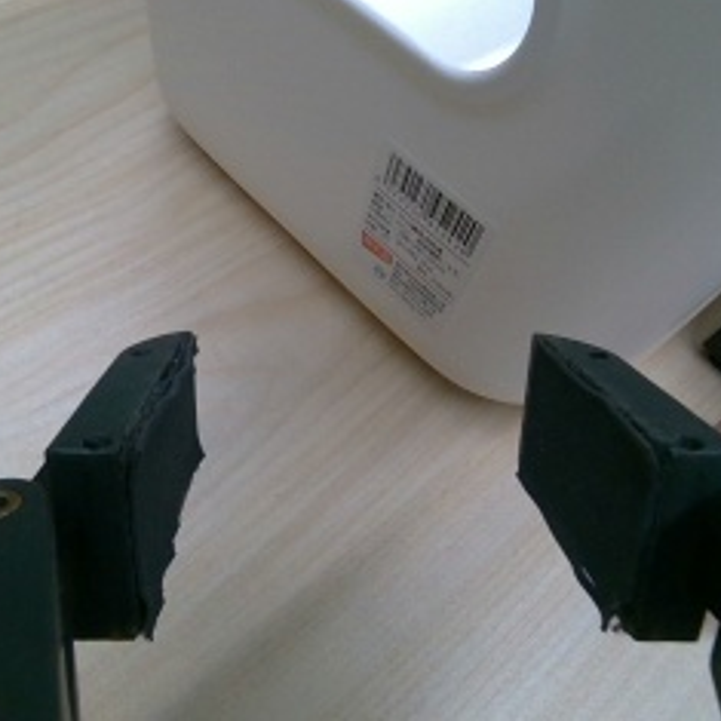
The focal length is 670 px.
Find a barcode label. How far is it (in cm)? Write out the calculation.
Position in the image: (421, 234)
Edges: (373, 201), (464, 279)
Span in the image = √((464 − 373)² + (279 − 201)²) = 120 px
Real span ≈ 2.6 cm
Depth = focal length × real span / span in the image = 670 × 2.6 / 120 = 14.5 cm
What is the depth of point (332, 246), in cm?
17.0
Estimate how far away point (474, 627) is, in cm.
14.9
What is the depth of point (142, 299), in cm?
18.3
